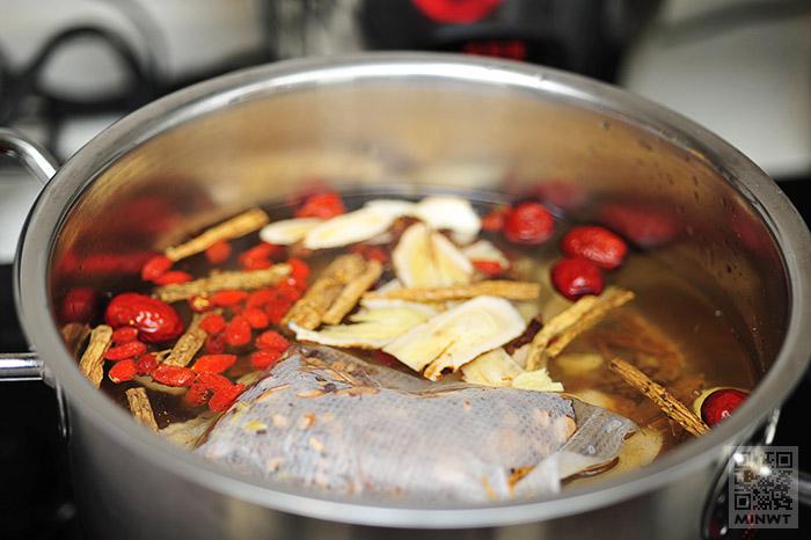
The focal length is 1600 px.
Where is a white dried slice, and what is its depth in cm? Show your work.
Location: (370, 326)
Endpoints: (297, 338), (436, 312)
Apparent span = sqrt((436 - 297)^2 + (338 - 312)^2) = 141 px
True span ≈ 4.6 cm
Depth = focal length * true span / apparent span = 1600 * 4.6 / 141 = 52.2 cm
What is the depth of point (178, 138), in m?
0.54
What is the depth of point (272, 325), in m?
0.53
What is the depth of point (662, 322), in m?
0.54
